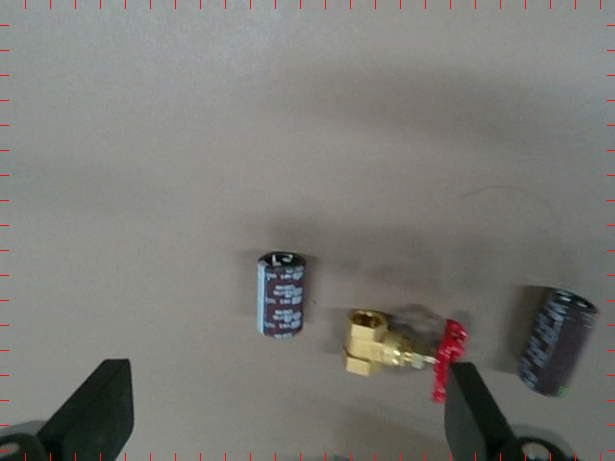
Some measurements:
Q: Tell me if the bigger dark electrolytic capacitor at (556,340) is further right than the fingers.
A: yes
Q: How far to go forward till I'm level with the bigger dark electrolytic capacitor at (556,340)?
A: around 158 millimetres
